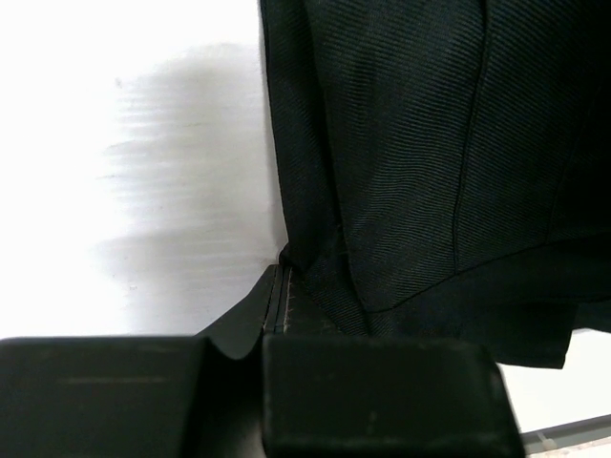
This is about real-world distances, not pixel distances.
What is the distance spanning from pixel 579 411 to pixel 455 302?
20.3cm

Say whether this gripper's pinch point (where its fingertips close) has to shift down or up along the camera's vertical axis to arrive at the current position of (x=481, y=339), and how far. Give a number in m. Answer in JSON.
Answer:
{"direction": "down", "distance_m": 0.037}

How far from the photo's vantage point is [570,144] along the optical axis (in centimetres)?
13.1

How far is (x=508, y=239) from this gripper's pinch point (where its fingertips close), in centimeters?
9.2

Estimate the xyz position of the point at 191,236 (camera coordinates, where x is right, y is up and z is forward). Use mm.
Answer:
(-38, -1, 133)

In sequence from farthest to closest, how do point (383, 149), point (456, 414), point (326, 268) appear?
point (326, 268), point (383, 149), point (456, 414)

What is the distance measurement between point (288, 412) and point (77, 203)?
114mm

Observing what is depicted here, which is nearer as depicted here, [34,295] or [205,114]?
[205,114]

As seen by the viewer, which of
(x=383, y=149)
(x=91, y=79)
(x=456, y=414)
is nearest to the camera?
(x=456, y=414)

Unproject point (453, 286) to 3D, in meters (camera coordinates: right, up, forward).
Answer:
(0.068, -0.024, 0.163)

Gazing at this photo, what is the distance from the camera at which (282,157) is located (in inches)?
4.78

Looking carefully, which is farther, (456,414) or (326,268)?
(326,268)

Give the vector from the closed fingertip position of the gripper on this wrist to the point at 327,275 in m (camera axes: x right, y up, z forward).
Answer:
(0.017, 0.000, 0.002)

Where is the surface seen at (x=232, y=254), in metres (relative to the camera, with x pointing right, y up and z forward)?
(-0.025, -0.008, 0.140)

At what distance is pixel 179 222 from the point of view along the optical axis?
0.129 m

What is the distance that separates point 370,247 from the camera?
145 millimetres

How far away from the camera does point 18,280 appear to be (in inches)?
5.06

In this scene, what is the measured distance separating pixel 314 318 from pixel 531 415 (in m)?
0.261

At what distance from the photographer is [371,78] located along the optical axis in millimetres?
109

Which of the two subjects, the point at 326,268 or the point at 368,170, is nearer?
the point at 368,170

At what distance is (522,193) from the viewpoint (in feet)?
0.460

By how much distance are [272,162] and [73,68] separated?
0.200 feet

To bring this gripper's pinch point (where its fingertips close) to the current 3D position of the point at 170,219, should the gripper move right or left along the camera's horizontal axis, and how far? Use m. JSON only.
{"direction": "left", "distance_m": 0.038}

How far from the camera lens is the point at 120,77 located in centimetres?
10.2

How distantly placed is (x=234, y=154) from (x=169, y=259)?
46mm

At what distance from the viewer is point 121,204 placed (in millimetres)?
122

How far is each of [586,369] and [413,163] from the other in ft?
0.726
